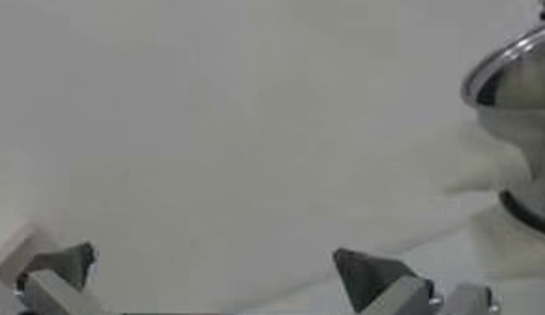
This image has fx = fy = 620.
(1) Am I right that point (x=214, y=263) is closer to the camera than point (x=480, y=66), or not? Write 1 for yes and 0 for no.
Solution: 0
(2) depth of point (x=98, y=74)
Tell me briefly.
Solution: Point (x=98, y=74) appears at a camera distance of 702 mm.
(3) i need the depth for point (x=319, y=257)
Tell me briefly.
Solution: From where the picture was taken, point (x=319, y=257) is about 742 mm away.
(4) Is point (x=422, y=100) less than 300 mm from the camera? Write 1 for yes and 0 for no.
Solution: 0
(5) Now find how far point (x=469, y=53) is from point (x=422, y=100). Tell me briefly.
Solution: In the real scene, point (x=422, y=100) and point (x=469, y=53) are separated by 70 mm, point to point.
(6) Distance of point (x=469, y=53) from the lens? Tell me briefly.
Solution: Point (x=469, y=53) has a depth from the camera of 695 mm.
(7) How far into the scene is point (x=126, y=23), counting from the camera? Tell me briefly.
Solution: From the lens, point (x=126, y=23) is about 690 mm away.
